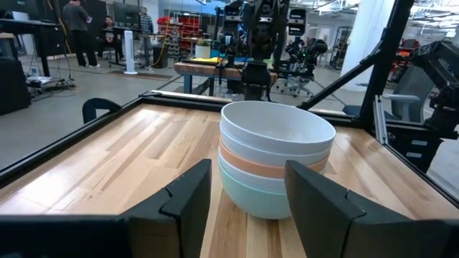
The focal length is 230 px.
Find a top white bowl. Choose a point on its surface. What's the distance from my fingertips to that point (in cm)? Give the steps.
Where the fingertips would meet: at (252, 171), depth: about 11.0 cm
Top white bowl: at (275, 127), depth: about 36.6 cm
Ahead = object depth - fingertip depth = 36.6 - 11.0 = 25.6 cm
Right of the fingertips: about 5.9 cm
Down from the fingertips: about -2.4 cm
Total distance = sqrt(ahead^2 + right^2 + down^2) = sqrt(25.6^2 + 5.9^2 + (-2.4)^2) = 26.4 cm
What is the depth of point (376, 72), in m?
0.68
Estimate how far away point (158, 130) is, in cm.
59.1
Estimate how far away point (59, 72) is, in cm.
416.8
